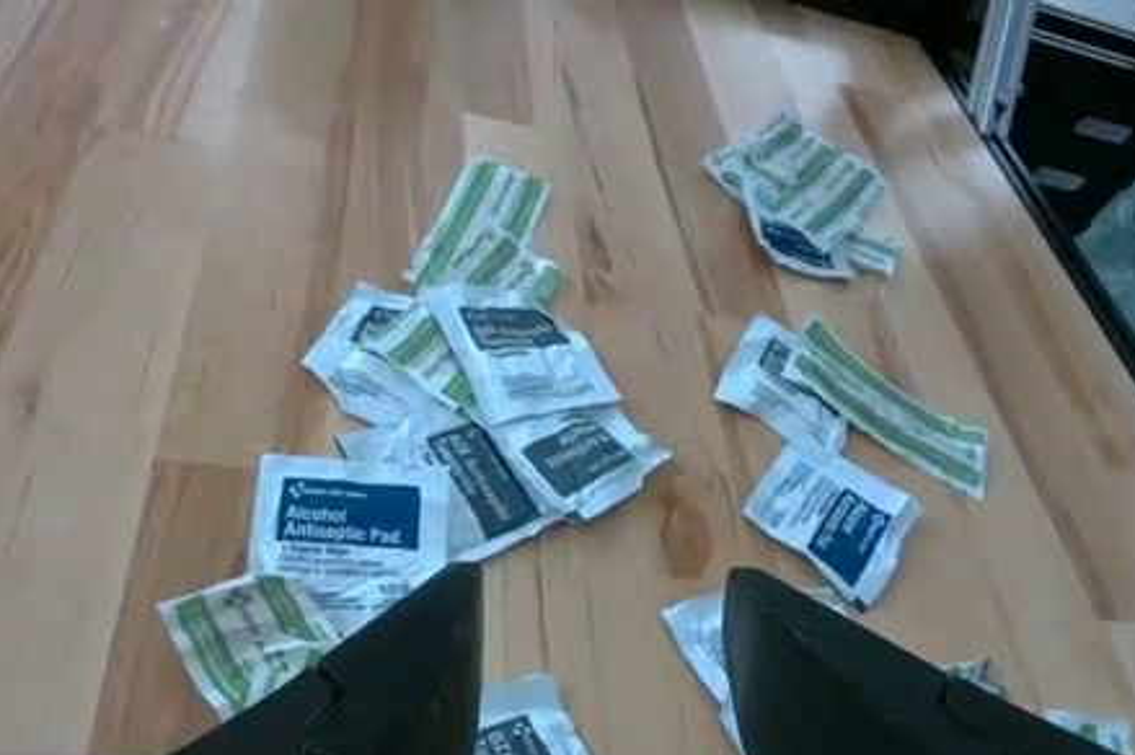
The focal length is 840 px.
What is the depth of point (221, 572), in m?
0.210
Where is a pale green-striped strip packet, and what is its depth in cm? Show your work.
Position in the image: (249, 629)
Opposite edges: (186, 666), (303, 594)
Size in the image = sqrt((303 - 186)**2 + (666 - 594)**2) = 137 px
Physical size ~ 3.1 cm
Depth = focal length * physical size / size in the image = 840 * 3.1 / 137 = 19.0 cm
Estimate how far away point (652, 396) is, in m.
0.289
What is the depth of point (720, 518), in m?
0.266
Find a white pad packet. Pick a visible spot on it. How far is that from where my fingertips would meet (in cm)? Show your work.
Where the fingertips would meet: pixel (615, 618), depth ~ 11.0 cm
White pad packet: pixel (352, 515), depth ~ 22.6 cm
Forward = object depth - fingertip depth = 22.6 - 11.0 = 11.6 cm
Right of the fingertips ~ -6.0 cm
Down from the fingertips ~ -0.7 cm
Distance = sqrt(forward**2 + right**2 + down**2) = sqrt(11.6**2 + (-6.0)**2 + (-0.7)**2) = 13.1 cm
